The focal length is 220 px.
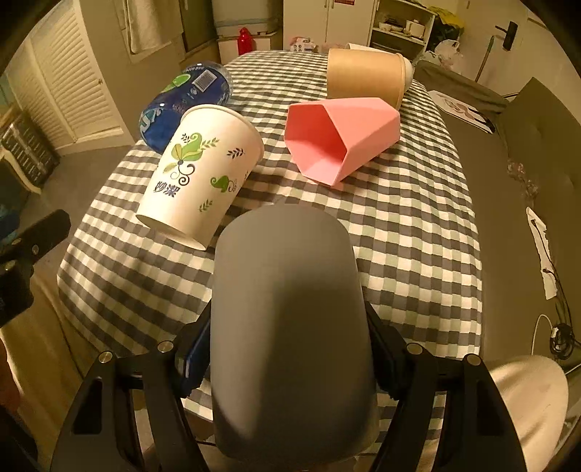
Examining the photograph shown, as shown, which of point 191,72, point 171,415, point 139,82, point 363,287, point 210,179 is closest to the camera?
point 171,415

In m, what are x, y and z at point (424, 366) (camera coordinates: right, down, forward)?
(0.048, 0.044, 0.061)

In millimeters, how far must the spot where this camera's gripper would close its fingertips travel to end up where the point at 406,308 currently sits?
76

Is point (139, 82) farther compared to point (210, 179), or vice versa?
point (139, 82)

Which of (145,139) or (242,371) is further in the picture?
(145,139)

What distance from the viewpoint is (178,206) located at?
10.8 centimetres

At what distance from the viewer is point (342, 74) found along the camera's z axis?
189 millimetres

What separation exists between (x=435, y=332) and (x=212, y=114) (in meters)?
0.206

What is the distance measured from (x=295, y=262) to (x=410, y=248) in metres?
0.110

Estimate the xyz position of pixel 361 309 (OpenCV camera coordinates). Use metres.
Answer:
(0.029, 0.027, 0.086)

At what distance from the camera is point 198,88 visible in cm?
16.1

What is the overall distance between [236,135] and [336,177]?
0.244 feet

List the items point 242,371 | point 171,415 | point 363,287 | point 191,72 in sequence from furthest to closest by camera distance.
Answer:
1. point 191,72
2. point 363,287
3. point 242,371
4. point 171,415

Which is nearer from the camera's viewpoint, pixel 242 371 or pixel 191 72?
pixel 242 371

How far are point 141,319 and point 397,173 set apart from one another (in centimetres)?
24.2

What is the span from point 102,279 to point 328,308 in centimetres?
17.8

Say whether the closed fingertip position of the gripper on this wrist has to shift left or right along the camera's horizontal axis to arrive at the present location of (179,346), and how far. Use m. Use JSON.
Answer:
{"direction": "left", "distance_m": 0.044}

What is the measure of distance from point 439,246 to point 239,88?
0.318 meters

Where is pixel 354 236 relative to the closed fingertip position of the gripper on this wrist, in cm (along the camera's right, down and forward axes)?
(4.4, -4.2, 2.6)

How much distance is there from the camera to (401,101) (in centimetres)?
19.3

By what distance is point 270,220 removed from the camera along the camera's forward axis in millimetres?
92

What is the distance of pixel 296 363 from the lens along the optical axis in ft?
0.207

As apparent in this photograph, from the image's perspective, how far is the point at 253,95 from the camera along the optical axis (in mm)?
246

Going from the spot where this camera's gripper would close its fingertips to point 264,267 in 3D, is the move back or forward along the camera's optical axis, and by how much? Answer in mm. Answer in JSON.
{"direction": "back", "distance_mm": 47}

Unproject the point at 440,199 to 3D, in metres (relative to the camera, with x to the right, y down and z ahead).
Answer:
(0.139, -0.041, 0.173)

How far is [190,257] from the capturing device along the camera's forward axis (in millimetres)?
146

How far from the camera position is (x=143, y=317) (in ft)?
0.405
